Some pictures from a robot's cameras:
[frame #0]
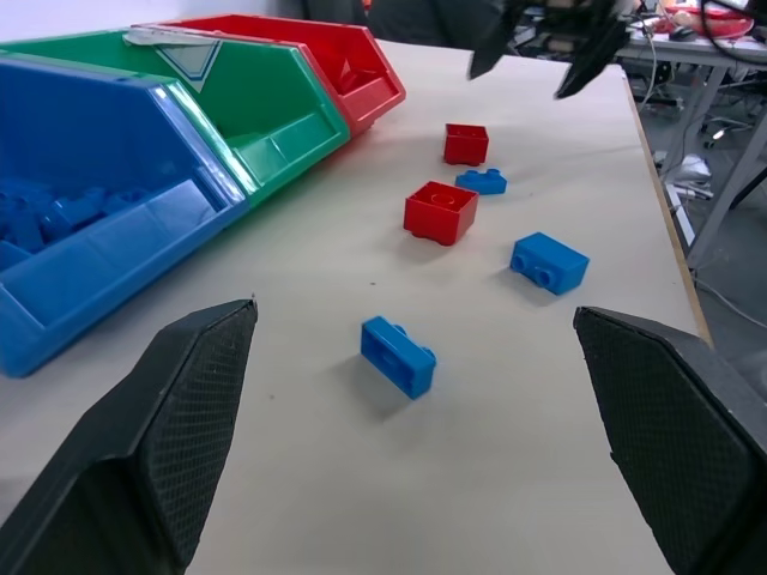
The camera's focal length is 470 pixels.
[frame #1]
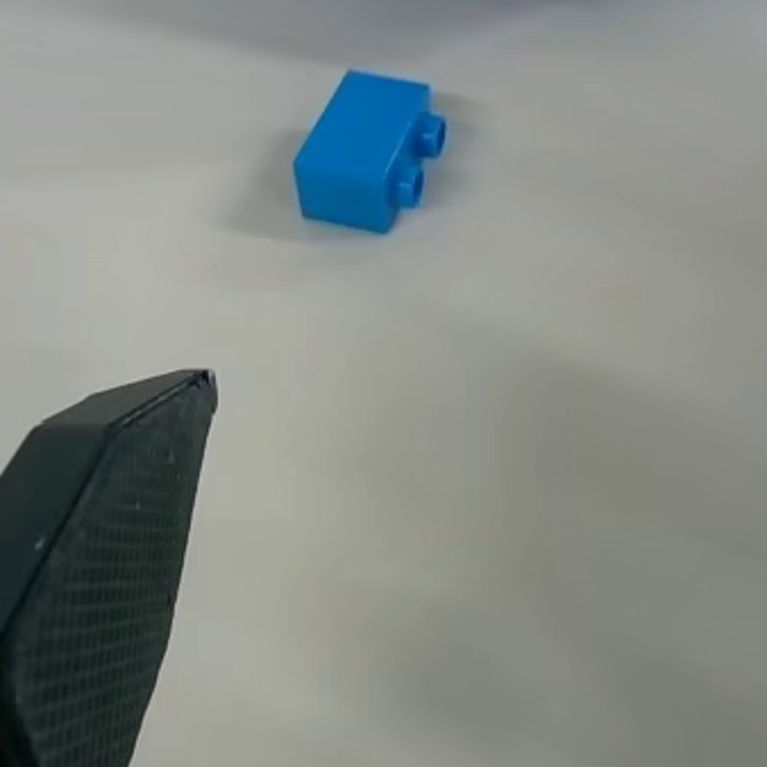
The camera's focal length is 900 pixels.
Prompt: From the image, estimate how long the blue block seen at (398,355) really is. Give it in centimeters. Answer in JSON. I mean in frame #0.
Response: {"result_cm": 3.5}

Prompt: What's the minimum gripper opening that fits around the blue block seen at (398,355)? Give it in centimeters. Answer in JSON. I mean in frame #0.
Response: {"result_cm": 1.8}

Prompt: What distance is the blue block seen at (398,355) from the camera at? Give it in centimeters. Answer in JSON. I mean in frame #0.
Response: {"result_cm": 17.1}

